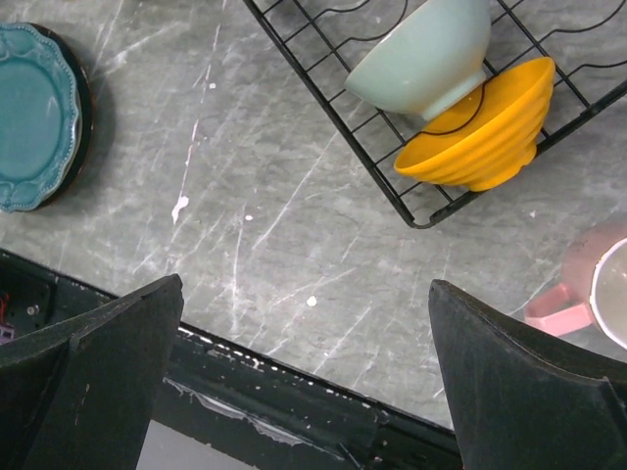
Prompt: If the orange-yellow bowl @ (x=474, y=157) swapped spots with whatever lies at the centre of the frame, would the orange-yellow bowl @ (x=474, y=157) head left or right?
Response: left

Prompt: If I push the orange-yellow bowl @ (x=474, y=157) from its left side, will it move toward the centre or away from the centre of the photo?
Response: away from the centre

